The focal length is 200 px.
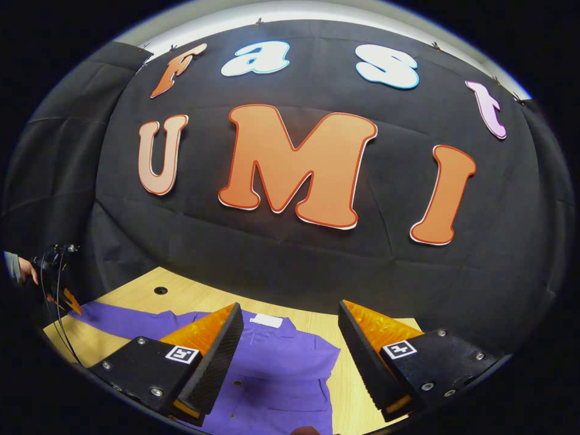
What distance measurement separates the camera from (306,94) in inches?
14.55

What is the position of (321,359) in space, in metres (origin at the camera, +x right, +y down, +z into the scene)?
(0.084, 0.409, 0.366)

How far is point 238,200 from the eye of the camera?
485 millimetres

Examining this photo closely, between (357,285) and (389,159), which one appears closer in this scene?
(389,159)

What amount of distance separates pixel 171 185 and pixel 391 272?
0.721 metres

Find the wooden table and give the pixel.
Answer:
(138, 299)

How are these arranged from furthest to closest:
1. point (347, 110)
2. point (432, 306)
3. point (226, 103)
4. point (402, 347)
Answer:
point (432, 306) → point (226, 103) → point (347, 110) → point (402, 347)

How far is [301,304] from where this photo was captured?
587mm

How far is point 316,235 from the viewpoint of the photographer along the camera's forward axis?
480 mm

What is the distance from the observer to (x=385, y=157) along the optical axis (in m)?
0.381

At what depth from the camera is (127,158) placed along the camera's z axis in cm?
54.2

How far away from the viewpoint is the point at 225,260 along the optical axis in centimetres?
57.6

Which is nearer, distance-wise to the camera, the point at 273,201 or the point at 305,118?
the point at 305,118

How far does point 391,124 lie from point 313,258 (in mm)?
429

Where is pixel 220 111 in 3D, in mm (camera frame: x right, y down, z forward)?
(-180, -321, 421)

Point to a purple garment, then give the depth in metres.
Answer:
(283, 362), 0.341 metres

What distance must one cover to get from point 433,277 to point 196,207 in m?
0.765

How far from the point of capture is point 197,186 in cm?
50.3

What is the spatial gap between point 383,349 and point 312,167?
405 millimetres
